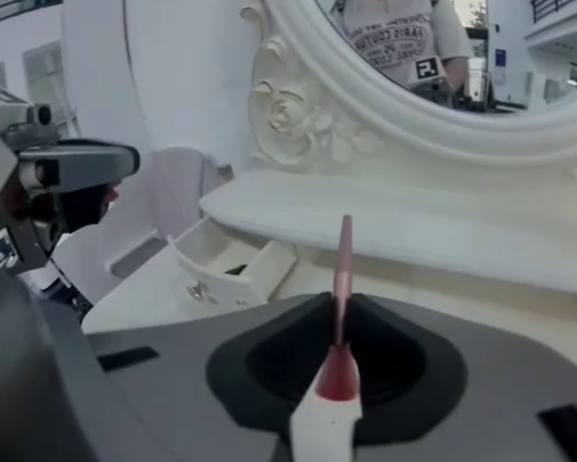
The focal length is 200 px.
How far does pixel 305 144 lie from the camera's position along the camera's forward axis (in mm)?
269

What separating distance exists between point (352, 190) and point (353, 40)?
19.4cm

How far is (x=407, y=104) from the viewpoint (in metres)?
0.152

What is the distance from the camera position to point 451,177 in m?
0.171

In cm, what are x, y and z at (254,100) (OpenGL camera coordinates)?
(-6.3, 19.7, -27.5)

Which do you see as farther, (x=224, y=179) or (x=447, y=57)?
(x=224, y=179)

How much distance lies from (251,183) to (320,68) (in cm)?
20.3

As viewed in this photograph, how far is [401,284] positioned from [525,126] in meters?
0.229

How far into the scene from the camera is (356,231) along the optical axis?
0.184 m

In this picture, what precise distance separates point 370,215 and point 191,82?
1.699ft

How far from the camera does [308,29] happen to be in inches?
6.23

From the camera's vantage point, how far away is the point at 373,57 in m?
0.165

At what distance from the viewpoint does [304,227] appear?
8.16 inches

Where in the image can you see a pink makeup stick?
(342, 254)

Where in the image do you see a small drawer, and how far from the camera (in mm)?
[243, 272], 206 mm

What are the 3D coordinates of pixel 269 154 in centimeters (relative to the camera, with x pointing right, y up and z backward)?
(-3.5, 12.5, -32.4)

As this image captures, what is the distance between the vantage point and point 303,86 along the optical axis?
0.717ft

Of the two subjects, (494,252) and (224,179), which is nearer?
(494,252)
